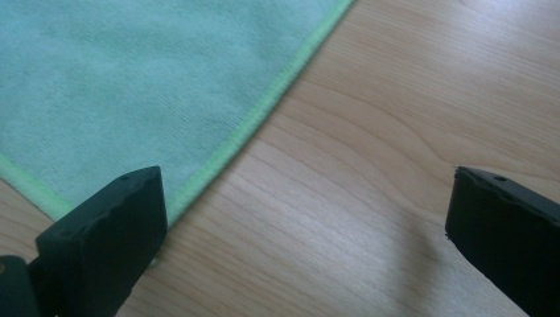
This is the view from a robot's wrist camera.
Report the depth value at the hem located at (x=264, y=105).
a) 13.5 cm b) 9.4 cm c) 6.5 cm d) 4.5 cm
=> a) 13.5 cm
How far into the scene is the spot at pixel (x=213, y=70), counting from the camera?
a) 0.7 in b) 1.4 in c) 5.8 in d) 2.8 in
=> c) 5.8 in
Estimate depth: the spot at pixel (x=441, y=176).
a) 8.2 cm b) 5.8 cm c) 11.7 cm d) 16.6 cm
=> c) 11.7 cm
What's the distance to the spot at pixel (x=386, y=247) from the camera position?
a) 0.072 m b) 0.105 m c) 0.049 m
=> b) 0.105 m
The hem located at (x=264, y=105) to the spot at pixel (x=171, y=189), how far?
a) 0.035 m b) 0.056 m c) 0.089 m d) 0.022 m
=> b) 0.056 m
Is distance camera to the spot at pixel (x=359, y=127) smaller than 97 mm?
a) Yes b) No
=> b) No
